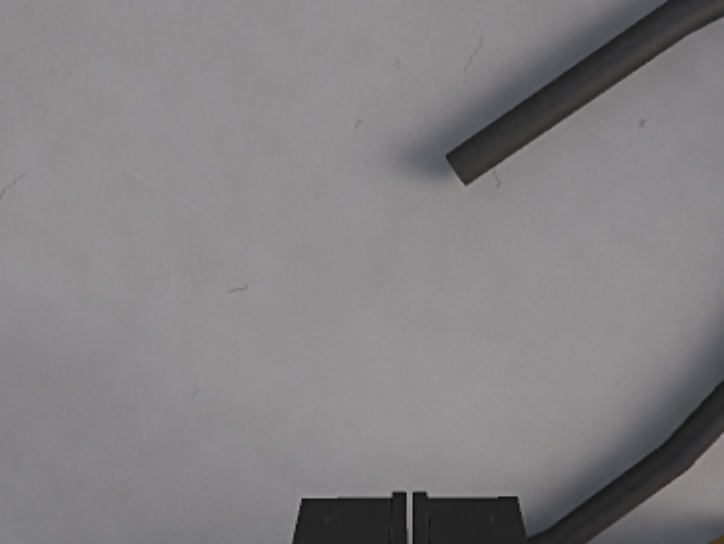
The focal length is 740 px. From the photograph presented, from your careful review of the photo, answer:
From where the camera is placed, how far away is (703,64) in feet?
0.344

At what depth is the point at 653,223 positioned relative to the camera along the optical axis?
0.113 m

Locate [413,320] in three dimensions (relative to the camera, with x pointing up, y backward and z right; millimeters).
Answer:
(-8, -121, 8)

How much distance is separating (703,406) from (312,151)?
0.076 m

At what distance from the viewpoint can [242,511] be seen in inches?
5.36

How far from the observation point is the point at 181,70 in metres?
0.110

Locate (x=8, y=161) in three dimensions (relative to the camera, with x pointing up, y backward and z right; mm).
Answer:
(17, -117, -54)

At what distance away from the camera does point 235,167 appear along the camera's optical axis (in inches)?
4.52

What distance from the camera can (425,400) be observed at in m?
0.126

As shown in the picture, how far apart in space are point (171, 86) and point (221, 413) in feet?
0.180

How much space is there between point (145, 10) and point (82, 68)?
0.013 m

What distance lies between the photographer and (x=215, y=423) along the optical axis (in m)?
0.130

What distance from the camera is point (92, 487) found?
0.447 ft

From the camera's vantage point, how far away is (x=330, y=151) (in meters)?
0.113

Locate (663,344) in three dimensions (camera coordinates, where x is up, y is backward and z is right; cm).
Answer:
(-1.2, -12.0, 5.0)
